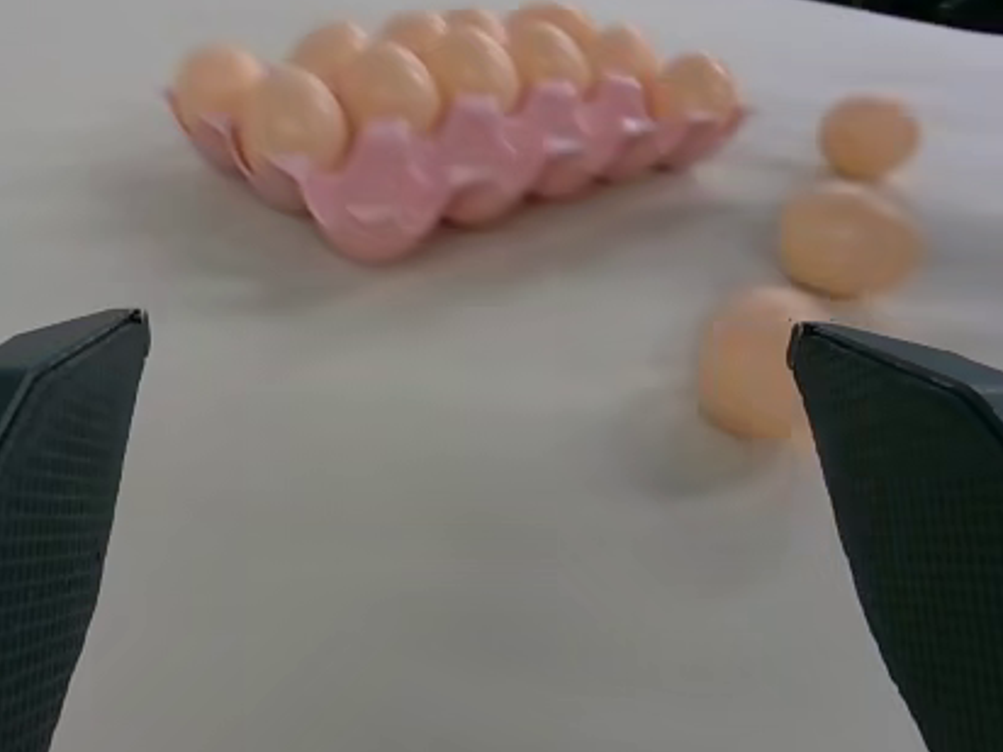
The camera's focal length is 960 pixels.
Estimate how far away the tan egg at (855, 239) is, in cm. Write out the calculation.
Physical size ~ 4.7 cm
Edge pixels: (780, 239), (921, 239)
Apparent size = 921 - 780 = 141 px
Distance = focal length * physical size / apparent size = 960 * 4.7 / 141 = 32.0 cm
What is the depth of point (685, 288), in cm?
32.4
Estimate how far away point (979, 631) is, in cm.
7.0
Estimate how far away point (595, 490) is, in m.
0.22
